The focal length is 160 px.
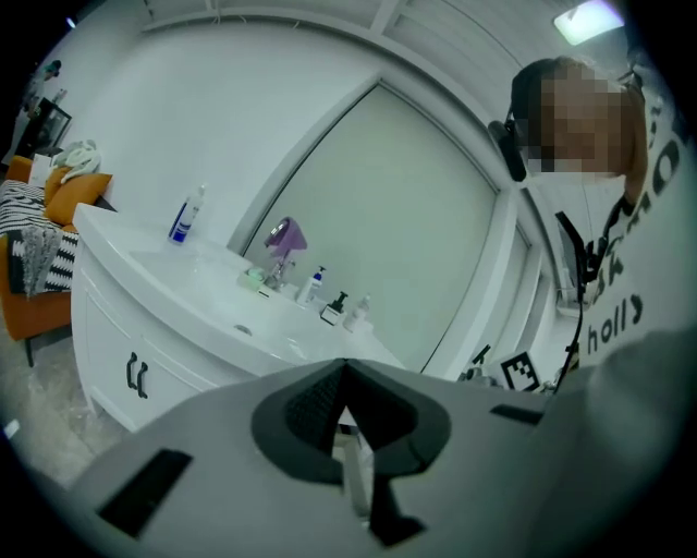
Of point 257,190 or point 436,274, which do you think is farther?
point 436,274

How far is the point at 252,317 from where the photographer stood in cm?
52.4

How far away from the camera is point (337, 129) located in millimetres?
843

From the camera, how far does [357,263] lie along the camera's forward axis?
0.957m

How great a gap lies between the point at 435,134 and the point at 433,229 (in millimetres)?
866

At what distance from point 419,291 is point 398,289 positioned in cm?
18.0

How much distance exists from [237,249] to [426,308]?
4.123 ft

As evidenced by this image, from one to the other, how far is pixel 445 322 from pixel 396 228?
2.759 ft

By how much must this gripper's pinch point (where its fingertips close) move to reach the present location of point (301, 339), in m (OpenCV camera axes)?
(-0.177, 0.173, 0.466)

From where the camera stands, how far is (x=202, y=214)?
57.1cm

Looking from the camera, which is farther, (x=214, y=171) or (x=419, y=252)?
(x=419, y=252)

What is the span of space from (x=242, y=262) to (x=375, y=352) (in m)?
0.633

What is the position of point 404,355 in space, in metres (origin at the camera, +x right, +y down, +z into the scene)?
(0.427, 0.573, 1.114)

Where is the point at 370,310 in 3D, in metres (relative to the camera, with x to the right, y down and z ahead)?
(0.150, 0.197, 1.007)

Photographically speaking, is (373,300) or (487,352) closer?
(373,300)

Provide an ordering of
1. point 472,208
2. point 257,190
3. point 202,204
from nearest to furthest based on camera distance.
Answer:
point 202,204, point 257,190, point 472,208

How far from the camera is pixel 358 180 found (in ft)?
2.983

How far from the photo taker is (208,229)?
0.587 metres

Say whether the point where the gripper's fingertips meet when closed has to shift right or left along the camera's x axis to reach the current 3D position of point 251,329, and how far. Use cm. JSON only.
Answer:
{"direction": "left", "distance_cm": 33.3}

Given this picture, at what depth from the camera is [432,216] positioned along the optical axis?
105.5cm

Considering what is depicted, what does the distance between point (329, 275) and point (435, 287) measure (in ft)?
2.524

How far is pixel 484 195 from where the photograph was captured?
118.9cm

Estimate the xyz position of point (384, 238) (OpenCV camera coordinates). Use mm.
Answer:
(236, -249, 983)

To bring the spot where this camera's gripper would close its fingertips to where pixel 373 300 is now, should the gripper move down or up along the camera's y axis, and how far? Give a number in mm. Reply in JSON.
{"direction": "down", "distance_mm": 82}

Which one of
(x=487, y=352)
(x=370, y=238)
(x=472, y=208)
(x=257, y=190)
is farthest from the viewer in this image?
(x=487, y=352)

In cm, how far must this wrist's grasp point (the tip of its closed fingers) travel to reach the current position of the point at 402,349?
116.1

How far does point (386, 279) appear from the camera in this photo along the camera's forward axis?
39.83 inches
